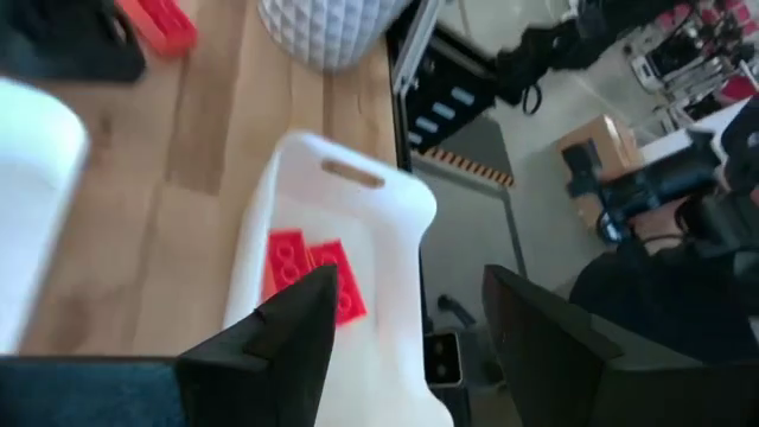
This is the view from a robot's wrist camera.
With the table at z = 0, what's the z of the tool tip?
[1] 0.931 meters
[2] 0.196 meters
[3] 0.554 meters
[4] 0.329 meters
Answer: 2
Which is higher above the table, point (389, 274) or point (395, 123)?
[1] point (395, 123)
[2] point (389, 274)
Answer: 2
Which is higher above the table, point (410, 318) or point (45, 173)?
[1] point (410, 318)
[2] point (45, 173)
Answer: 1
